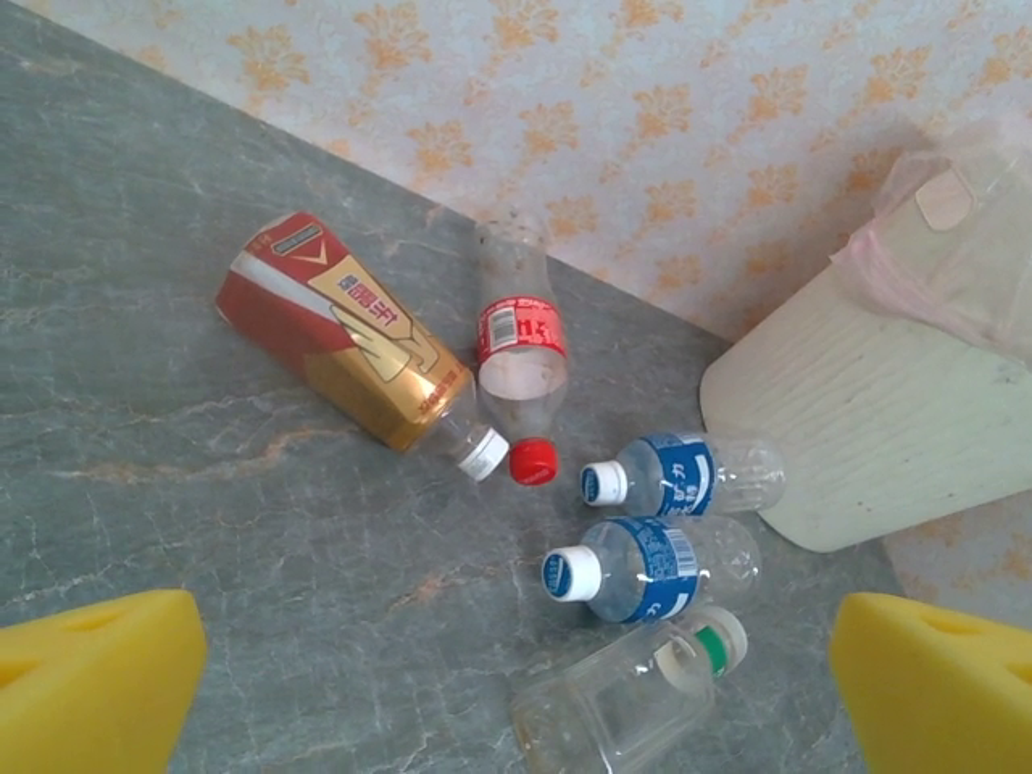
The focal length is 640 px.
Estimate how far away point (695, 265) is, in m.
0.664
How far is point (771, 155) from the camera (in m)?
0.565
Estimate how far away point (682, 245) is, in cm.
64.2
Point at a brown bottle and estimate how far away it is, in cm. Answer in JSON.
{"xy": [347, 355], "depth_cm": 33.6}
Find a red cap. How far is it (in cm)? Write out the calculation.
Pixel: (534, 465)
Edges: (510, 465), (556, 458)
Span in pixels = √((556 − 510)² + (465 − 458)²) = 47 px
Physical span ≈ 2.9 cm
Distance from the camera = focal length × physical span ÷ span in pixels = 640 × 2.9 ÷ 47 = 39.5 cm
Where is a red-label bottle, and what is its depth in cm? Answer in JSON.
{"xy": [520, 331], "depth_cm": 42.7}
